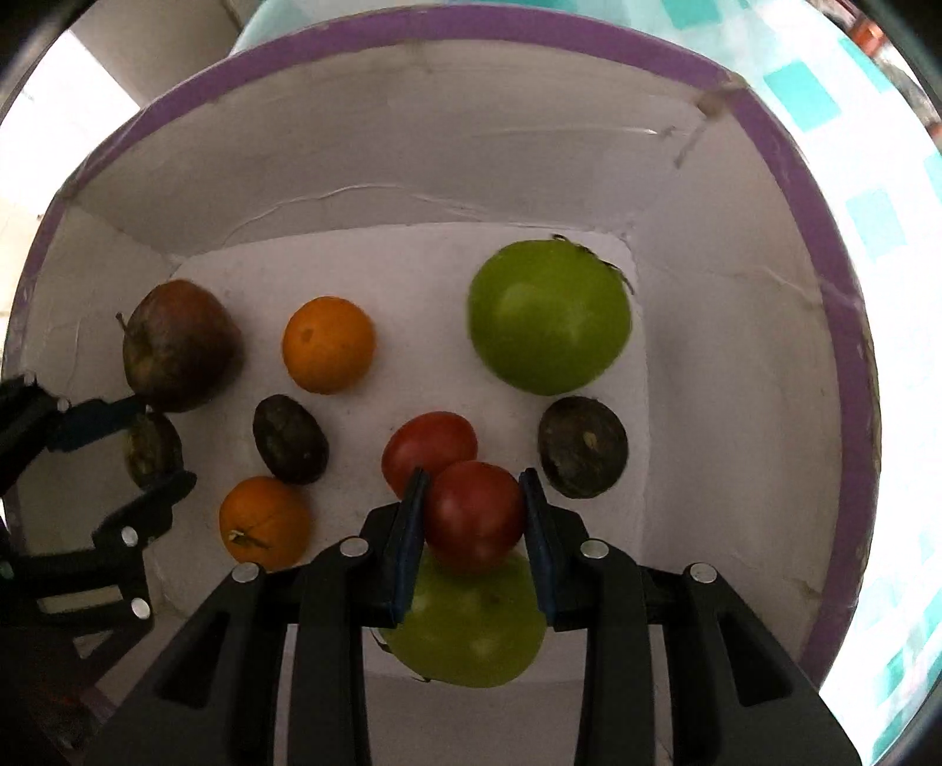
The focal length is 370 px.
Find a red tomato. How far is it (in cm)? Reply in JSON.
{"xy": [474, 516], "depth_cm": 9.6}
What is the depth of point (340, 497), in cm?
15.9
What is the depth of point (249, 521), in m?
0.12
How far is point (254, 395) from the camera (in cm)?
16.5
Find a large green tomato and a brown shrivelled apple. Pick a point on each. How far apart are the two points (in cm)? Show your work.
Large green tomato: pixel (547, 318), depth ~ 11.2 cm
Brown shrivelled apple: pixel (176, 345), depth ~ 11.5 cm
Gap in the image plane ~ 14.9 cm
Depth gap = 11.5 - 11.2 = 0.3 cm
Total distance = sqrt(gap in the image plane**2 + depth gap**2) = sqrt(14.9**2 + 0.3**2) = 14.9 cm
